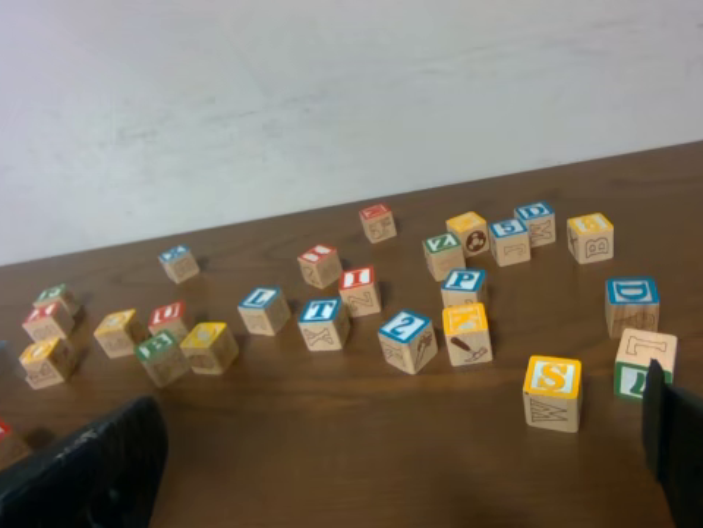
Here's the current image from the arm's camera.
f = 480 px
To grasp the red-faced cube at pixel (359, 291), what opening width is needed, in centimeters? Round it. approx. 3 cm
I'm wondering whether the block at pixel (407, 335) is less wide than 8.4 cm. yes
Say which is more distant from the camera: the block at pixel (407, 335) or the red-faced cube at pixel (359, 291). the red-faced cube
